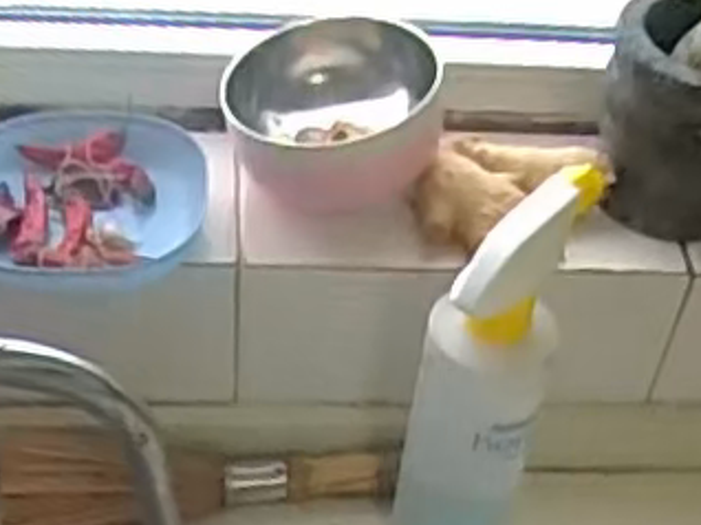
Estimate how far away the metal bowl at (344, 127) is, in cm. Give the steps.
Edges: (221, 111), (442, 111)
Actual size: about 12.1 cm
Apparent size = 442 - 221 = 221 px
Focal length: about 1280 px
Depth = focal length * actual size / apparent size = 1280 * 12.1 / 221 = 70.1 cm
